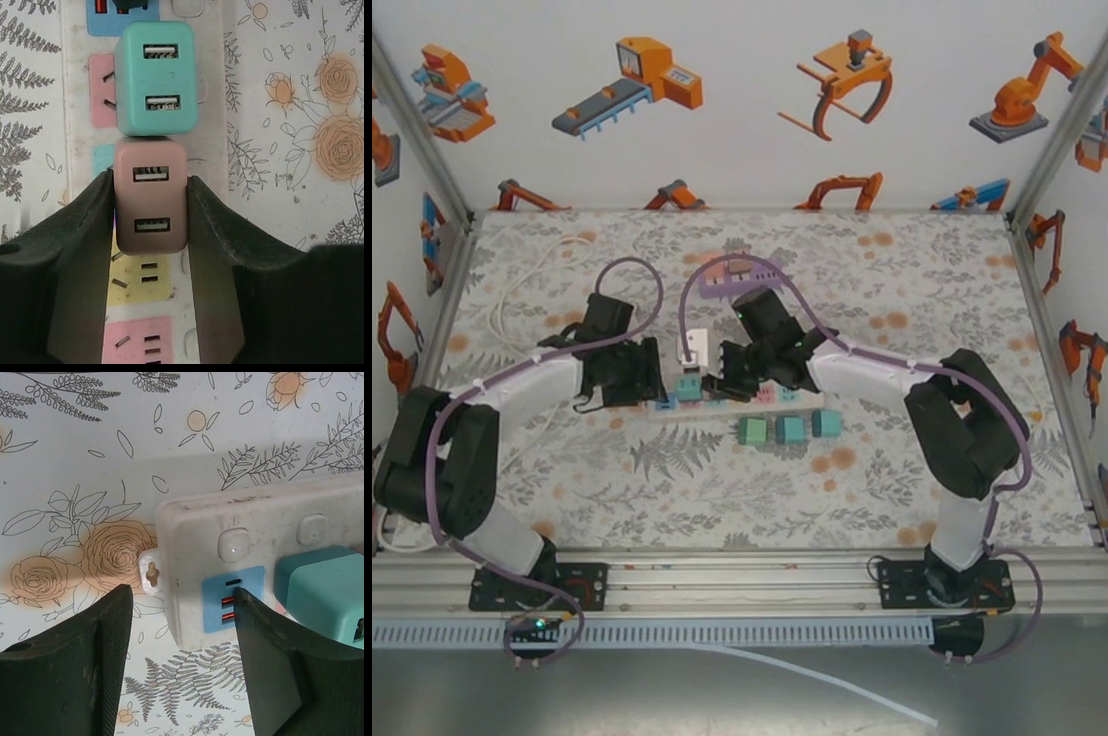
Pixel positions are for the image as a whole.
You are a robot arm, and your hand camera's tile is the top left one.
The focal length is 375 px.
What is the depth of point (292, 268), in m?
0.03
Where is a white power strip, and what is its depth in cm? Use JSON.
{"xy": [206, 49], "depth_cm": 18.1}
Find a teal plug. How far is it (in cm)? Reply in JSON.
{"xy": [153, 80], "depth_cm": 13.0}
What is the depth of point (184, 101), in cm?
13.2
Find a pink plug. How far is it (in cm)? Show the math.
Location: (151, 198)
Opposite edges: (150, 138), (150, 253)
Span in the image = 253 - 138 = 115 px
Physical span ≈ 4.0 cm
Depth = focal length × physical span / span in the image = 375 × 4.0 / 115 = 13.0 cm
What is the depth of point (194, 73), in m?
0.13
